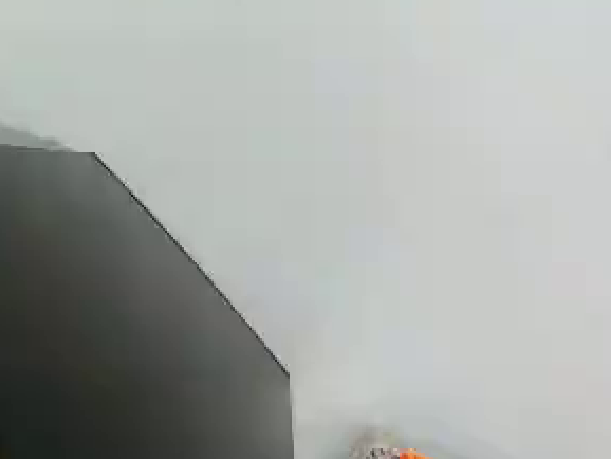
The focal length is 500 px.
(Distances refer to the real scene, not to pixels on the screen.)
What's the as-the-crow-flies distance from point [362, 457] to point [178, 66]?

Approximately 625 mm.

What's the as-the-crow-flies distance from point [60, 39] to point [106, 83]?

Approximately 88 mm.

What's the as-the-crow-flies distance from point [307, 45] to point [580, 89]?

Approximately 352 mm.

